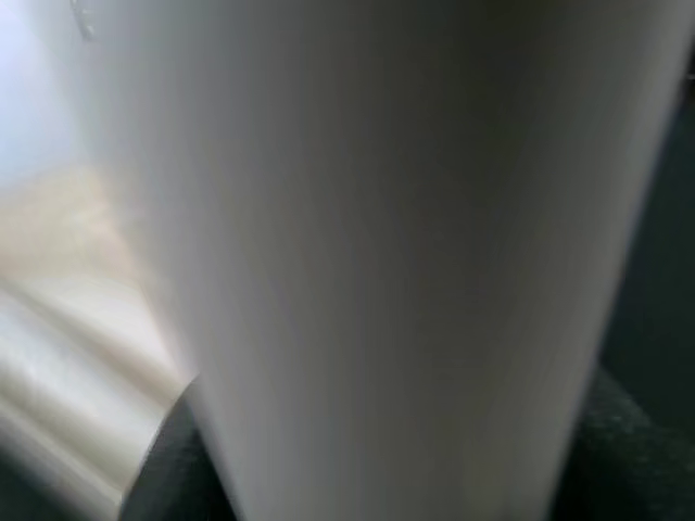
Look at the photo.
Q1. What is the Euclidean distance between the surface at x=389, y=357 and the surface at x=303, y=341?
A1. 1 cm.

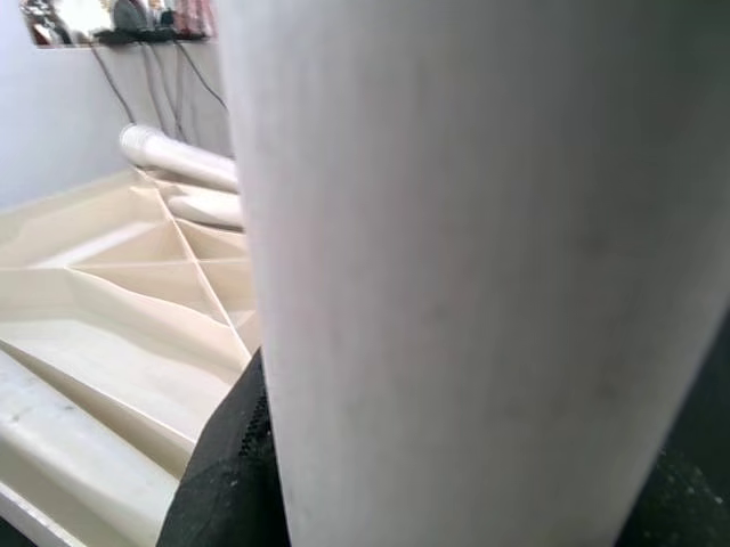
Q2. What is the Euclidean distance between the surface at x=599, y=246 and the surface at x=119, y=427?
A2. 20 cm.

